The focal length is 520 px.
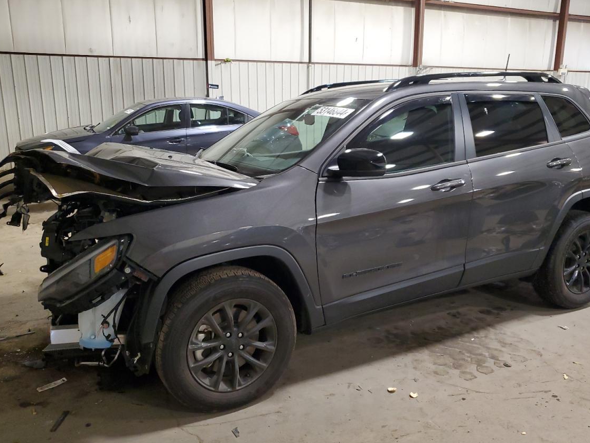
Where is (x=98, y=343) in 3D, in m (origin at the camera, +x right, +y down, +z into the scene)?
(-0.97, 0.61, 2.58)

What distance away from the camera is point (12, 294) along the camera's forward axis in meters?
4.41

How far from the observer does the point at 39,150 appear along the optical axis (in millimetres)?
2694

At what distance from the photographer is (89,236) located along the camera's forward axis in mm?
2470

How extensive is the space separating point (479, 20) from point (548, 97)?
1233 cm

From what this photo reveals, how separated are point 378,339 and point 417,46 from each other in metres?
11.9

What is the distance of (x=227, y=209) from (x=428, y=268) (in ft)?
4.48

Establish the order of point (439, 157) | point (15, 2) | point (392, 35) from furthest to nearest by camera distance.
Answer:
point (392, 35) > point (15, 2) > point (439, 157)

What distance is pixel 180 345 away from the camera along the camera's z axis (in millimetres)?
2564

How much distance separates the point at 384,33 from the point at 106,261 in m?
12.6

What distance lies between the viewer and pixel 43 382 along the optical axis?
10.1ft

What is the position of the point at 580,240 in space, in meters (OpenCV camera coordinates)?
(2.19, 0.14, 3.91)

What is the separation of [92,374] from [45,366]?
13.3 inches

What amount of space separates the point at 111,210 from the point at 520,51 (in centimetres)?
1584

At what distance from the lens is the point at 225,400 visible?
2.74 meters

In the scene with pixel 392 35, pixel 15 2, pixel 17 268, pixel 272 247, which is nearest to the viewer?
pixel 272 247

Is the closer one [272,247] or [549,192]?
[272,247]

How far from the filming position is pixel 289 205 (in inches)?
107

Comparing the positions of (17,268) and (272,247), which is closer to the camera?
(272,247)

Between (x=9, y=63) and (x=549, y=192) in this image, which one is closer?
(x=549, y=192)

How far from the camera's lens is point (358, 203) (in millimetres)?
2882

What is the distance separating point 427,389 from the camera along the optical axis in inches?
116

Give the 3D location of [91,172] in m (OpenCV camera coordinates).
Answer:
(-0.98, -0.24, 2.54)
